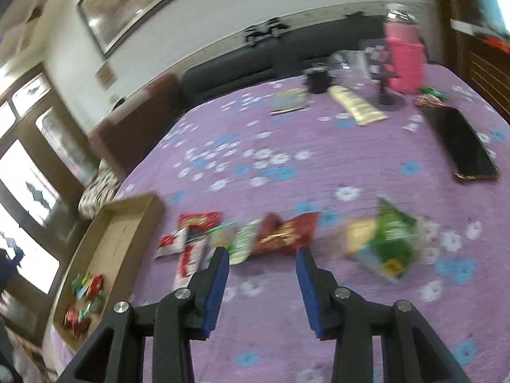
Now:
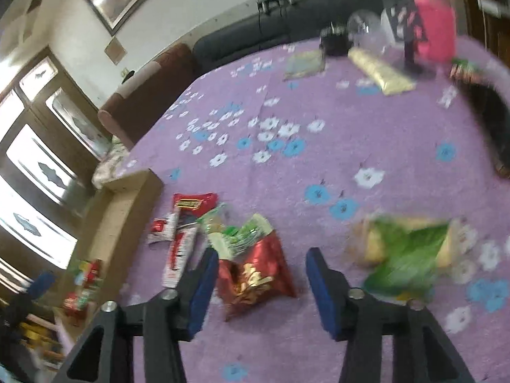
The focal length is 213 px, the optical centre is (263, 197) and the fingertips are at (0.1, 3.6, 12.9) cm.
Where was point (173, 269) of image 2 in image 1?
[185, 276]
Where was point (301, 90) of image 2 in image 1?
[288, 124]
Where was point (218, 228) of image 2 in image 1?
[223, 241]
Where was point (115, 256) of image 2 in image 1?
[122, 269]
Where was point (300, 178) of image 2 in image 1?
[292, 197]
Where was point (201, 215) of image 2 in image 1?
[208, 230]
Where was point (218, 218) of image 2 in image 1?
[223, 233]
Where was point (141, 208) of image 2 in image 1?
[145, 227]
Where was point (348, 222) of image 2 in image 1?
[332, 228]
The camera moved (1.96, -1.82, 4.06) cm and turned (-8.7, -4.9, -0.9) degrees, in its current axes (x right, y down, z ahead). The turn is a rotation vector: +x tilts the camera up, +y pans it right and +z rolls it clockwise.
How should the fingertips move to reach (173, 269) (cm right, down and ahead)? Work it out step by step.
Match in image 1: (185, 276)
Lens distortion: significant, but it mostly cancels in the depth
With the camera's turn undone = (185, 276) rotated by (8.7, 4.9, 0.9) degrees = (207, 238)
Shift in x = 207 - 173 = 34 px
Pixels from centre = 207 - 263 = -56 px
Depth = (focal length × move right - pixels from centre × move ahead) / shift = (213 × 1.96 - (-56) × 4.06) / 34 = (417.48 - (-227.36)) / 34 = 644.84 / 34 = 19.0 cm
Right of the camera ≈ -8.9 cm
Down from the camera ≈ 7.1 cm
Offset = (right, down, depth) - fingertips = (-8.9, 7.1, 19.0) - (0.1, 3.6, 12.9) = (-9.0, 3.5, 6.1) cm
Between the fingers? no
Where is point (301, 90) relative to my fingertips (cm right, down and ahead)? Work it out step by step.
Match in image 1: (288, 124)
Lens distortion: too large to triangulate
Depth by eye ≈ 29.3 cm
Right of the camera ≈ 5.9 cm
Down from the camera ≈ -16.4 cm
Offset = (right, down, depth) - fingertips = (5.9, -16.4, 29.3) - (0.1, 3.6, 12.9) = (5.8, -20.0, 16.4) cm
Between the fingers? no
